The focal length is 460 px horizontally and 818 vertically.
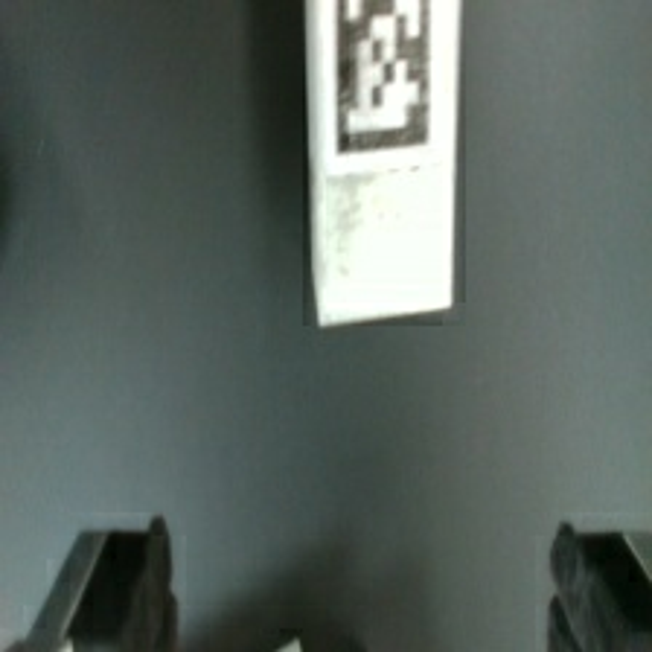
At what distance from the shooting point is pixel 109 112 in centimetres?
11.8

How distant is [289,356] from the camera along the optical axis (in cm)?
13.4

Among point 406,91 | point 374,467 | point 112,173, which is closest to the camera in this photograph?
point 406,91

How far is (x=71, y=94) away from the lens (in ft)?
0.38

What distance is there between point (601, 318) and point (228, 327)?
113mm

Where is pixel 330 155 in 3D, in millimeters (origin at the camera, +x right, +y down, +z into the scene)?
(0, -19, 95)

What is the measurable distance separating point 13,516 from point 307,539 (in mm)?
85

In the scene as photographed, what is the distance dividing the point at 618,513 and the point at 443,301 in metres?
0.10

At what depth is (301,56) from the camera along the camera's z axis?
0.395 ft

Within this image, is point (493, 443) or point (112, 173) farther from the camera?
point (493, 443)

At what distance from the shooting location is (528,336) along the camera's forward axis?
0.14 m

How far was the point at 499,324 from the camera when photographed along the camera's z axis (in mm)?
139

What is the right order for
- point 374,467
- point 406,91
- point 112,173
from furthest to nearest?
point 374,467 → point 112,173 → point 406,91

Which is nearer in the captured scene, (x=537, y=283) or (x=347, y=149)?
(x=347, y=149)

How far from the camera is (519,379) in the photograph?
143 mm

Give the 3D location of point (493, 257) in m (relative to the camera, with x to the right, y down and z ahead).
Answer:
(0.048, -0.010, 0.135)

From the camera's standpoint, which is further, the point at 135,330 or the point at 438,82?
the point at 135,330

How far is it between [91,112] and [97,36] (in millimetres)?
11

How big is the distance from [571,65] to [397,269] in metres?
0.07

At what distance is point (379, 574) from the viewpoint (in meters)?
0.15

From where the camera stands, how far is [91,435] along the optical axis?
13.1cm

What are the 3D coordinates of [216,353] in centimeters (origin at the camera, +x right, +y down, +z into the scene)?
(-3.3, 0.5, 13.1)

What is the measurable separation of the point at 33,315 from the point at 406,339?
10.3 cm
